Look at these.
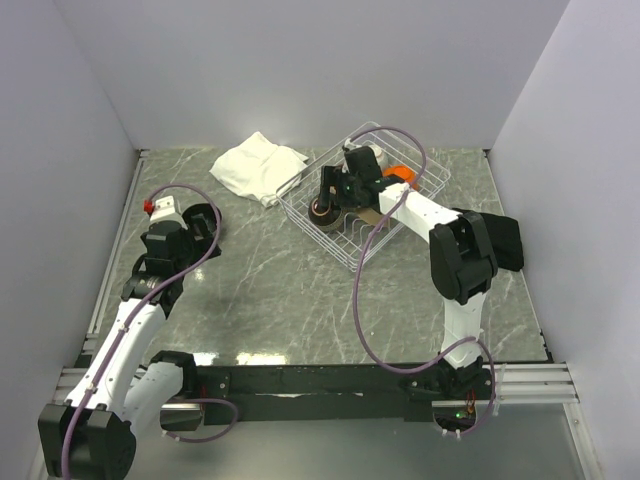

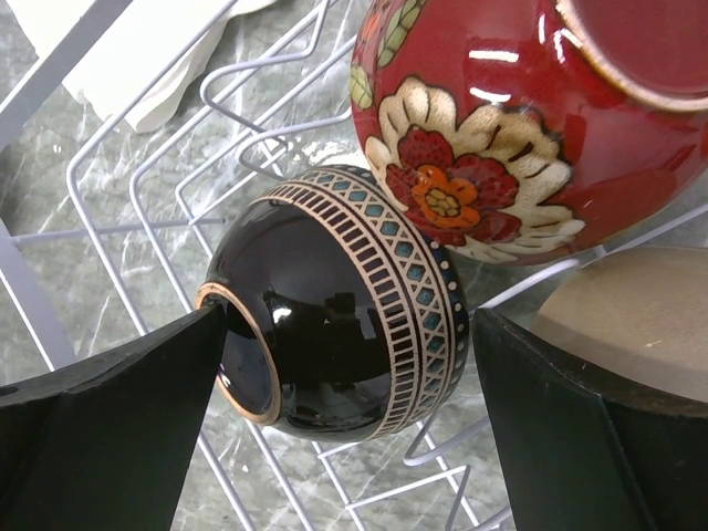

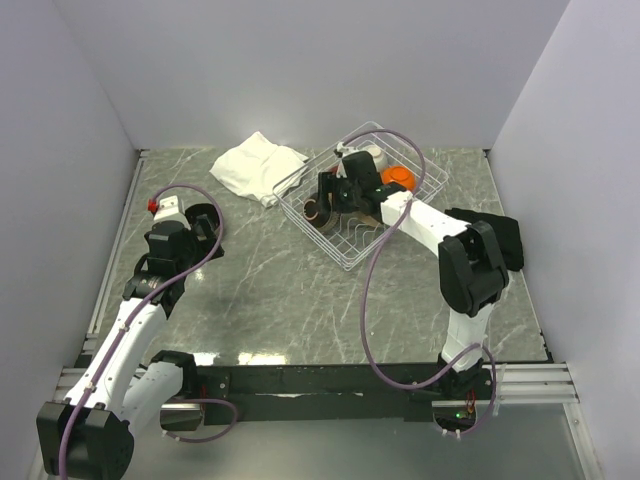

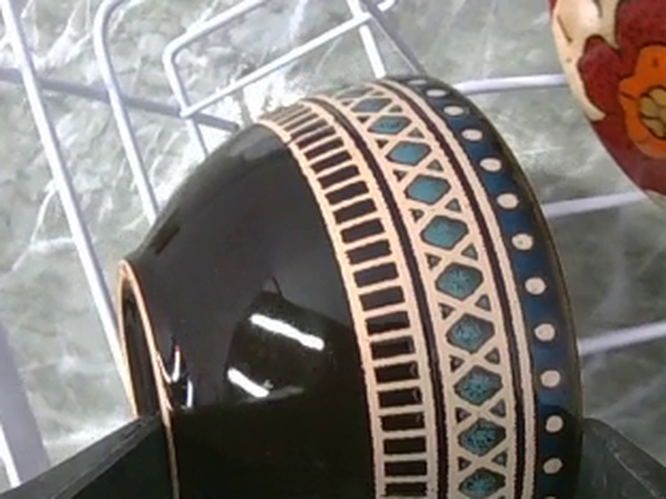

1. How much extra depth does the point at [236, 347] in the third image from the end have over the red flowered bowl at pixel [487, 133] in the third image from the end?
around 1.8 inches
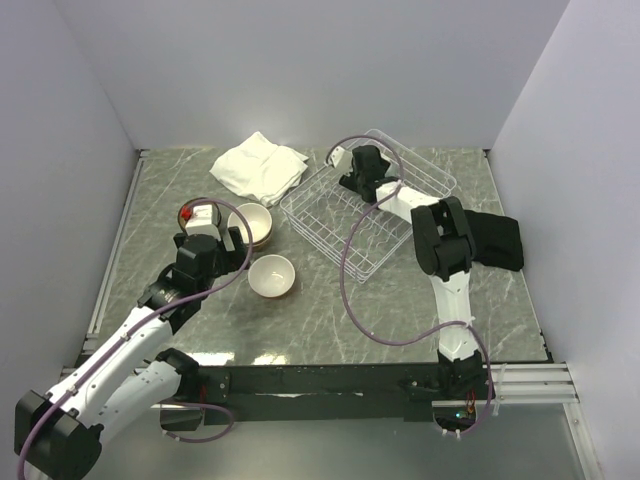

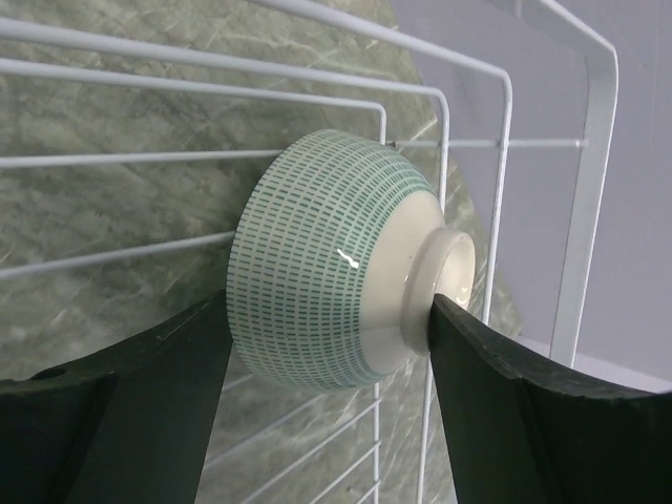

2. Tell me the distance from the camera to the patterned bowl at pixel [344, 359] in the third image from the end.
around 5.0 inches
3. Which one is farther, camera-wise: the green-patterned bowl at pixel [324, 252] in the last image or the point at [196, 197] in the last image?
the point at [196, 197] in the last image
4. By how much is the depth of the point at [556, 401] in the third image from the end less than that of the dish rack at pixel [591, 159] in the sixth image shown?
1.5 inches
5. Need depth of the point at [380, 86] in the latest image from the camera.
around 8.5 inches
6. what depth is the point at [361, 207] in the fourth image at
around 5.4 inches
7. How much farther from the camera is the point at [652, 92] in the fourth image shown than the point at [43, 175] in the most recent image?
0.8 inches
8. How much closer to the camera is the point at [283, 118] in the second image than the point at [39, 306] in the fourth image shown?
2.9 inches
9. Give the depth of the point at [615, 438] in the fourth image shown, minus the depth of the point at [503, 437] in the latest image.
2.0 inches
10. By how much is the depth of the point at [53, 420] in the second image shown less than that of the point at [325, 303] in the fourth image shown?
2.4 inches
